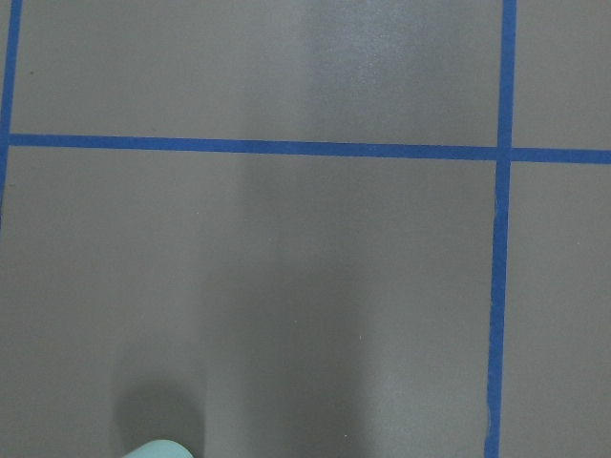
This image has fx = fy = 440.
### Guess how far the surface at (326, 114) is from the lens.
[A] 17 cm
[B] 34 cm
B

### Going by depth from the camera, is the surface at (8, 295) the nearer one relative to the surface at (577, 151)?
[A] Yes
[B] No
B

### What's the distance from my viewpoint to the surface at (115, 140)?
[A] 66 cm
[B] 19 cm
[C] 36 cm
C

